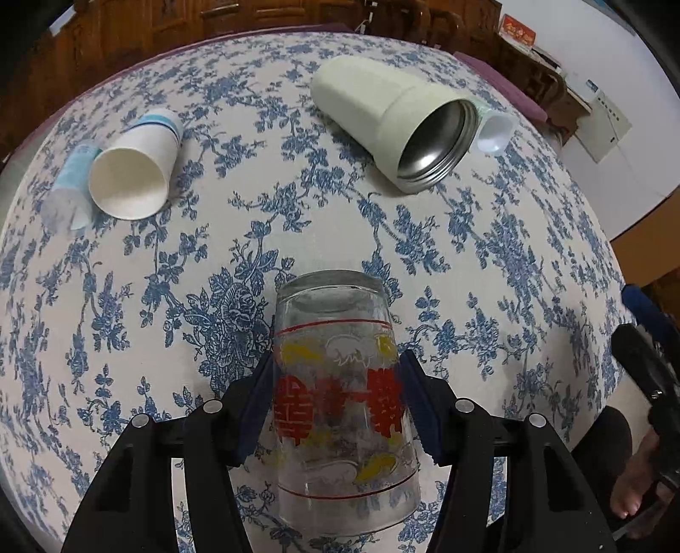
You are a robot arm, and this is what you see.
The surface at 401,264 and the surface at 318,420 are 12.1 cm apart.
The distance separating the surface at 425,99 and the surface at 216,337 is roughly 19.2 cm.
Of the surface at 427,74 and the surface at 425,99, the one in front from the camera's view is the surface at 425,99.
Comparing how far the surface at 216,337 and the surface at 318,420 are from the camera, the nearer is the surface at 318,420.
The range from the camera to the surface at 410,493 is 7.3 cm.
